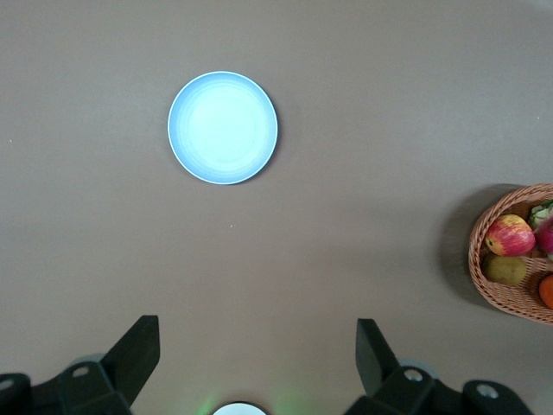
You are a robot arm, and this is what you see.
the light blue plate located at (224,127) depth from viewpoint (cm)	62
depth to pixel (486,324) (cm)	68
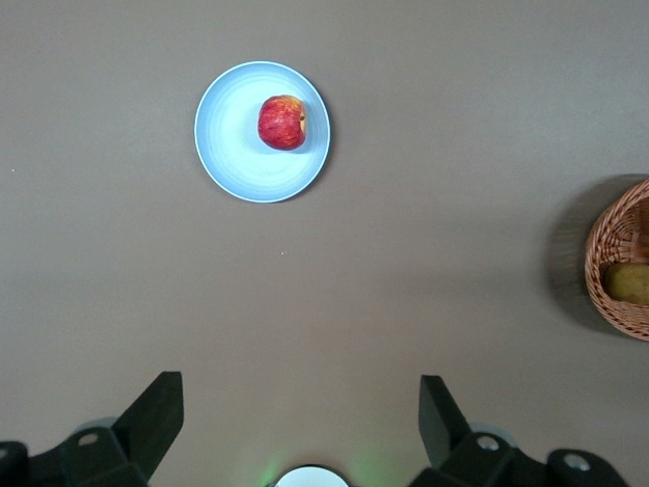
the apple located at (281,124) depth from viewpoint (cm)	53
depth to the basket located at (601,295) (cm)	56
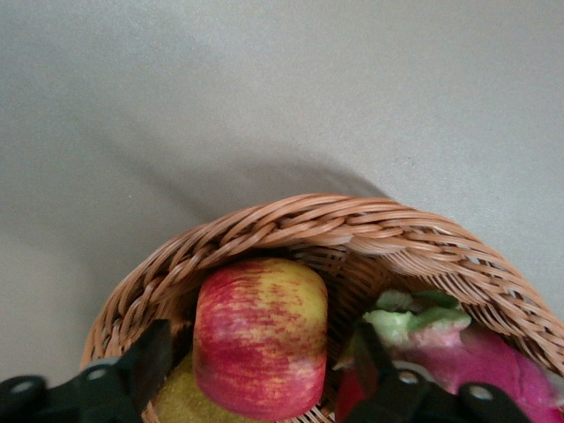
the wicker basket located at (317,221) depth from viewpoint (cm)	14
depth to the dragon fruit located at (493,370) (cm)	14
